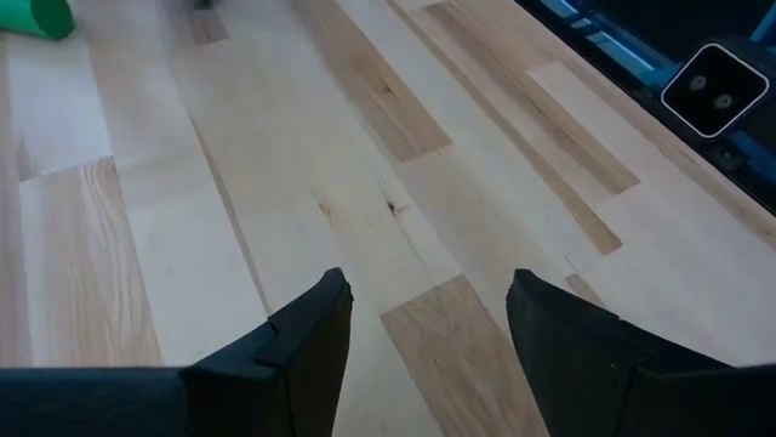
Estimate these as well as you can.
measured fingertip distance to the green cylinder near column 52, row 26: 30.7 centimetres.
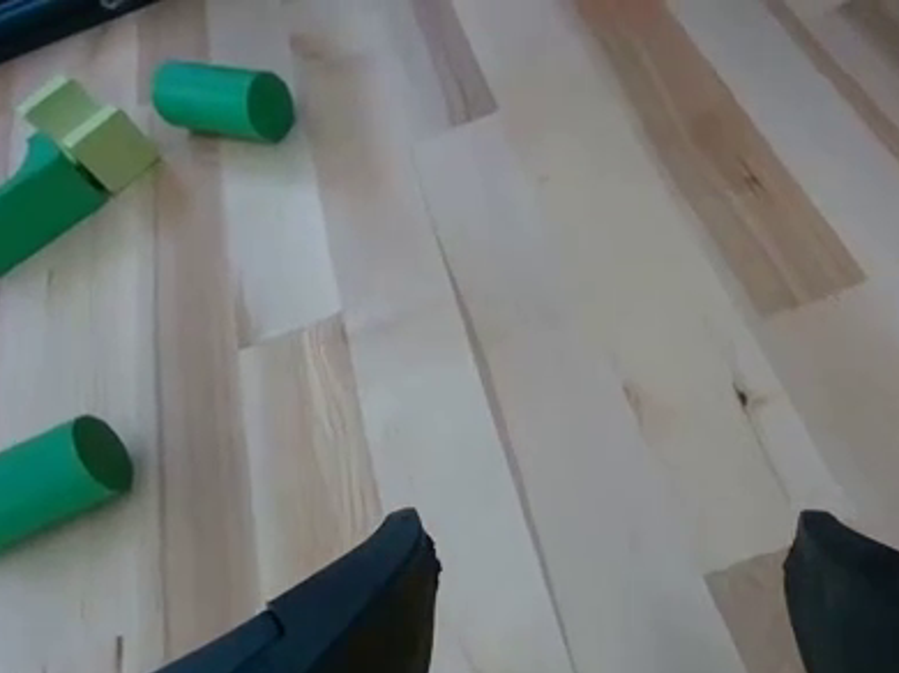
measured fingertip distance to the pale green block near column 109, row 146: 34.6 centimetres.
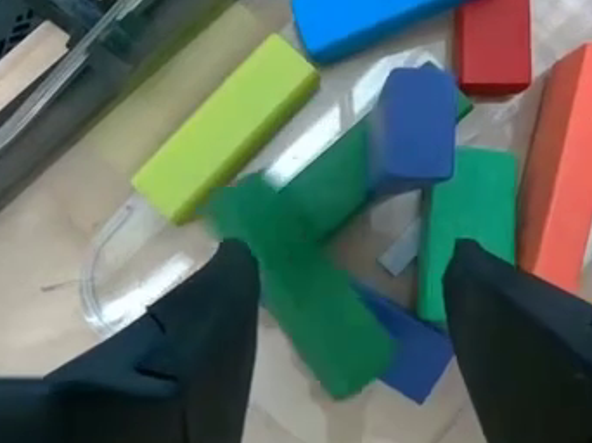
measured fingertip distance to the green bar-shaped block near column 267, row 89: 10.5 centimetres.
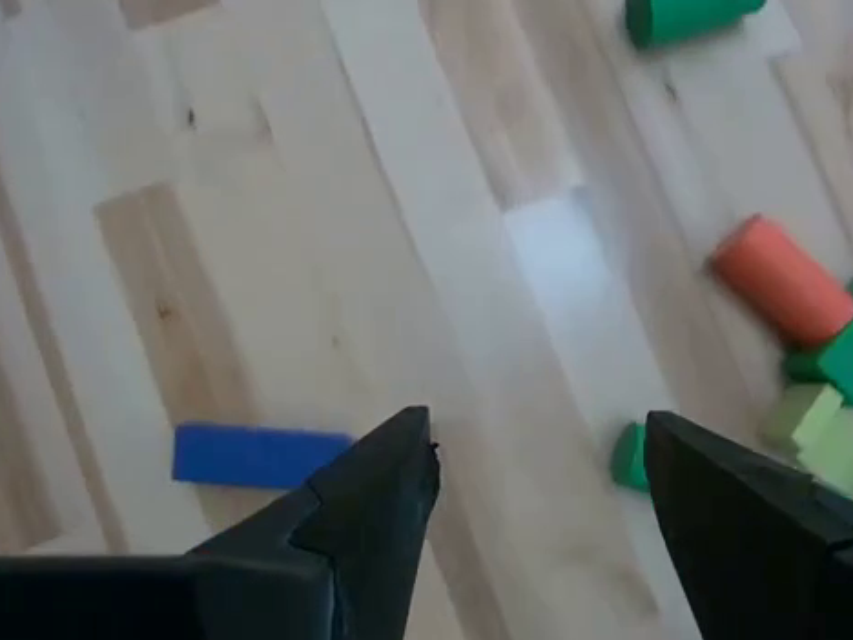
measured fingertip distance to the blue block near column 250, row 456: 18.7 centimetres.
